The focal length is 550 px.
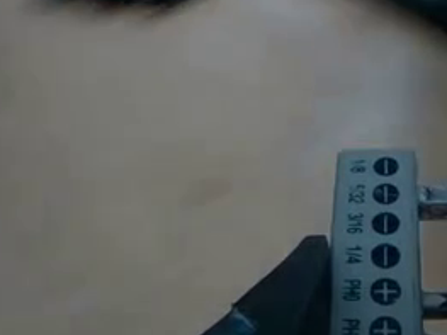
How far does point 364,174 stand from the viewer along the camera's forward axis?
0.105m

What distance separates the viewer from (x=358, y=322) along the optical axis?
0.280 feet

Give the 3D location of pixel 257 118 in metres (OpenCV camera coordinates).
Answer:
(0.018, -0.024, 0.272)

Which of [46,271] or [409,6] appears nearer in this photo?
[46,271]

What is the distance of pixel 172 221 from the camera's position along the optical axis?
0.228 meters

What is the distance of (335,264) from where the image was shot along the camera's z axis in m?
0.092

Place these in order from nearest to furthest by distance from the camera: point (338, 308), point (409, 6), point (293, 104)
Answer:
1. point (338, 308)
2. point (293, 104)
3. point (409, 6)

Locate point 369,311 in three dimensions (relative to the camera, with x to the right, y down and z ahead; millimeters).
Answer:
(23, 23, 85)

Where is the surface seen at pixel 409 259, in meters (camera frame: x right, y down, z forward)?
(0.032, 0.016, 0.090)

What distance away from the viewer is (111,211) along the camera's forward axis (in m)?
0.231

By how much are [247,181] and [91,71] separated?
0.104 meters

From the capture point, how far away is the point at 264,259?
0.215 metres

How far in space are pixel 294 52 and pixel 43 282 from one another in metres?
0.179

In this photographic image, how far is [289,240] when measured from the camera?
0.726ft

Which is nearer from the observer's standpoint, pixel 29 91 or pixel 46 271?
pixel 46 271

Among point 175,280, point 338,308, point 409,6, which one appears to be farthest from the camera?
point 409,6

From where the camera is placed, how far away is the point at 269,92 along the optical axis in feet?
0.937

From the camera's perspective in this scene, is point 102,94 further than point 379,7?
No

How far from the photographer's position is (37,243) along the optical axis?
0.221 meters

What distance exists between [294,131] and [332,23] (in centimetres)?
10.5

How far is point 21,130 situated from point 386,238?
0.205m

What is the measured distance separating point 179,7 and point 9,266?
0.608 feet
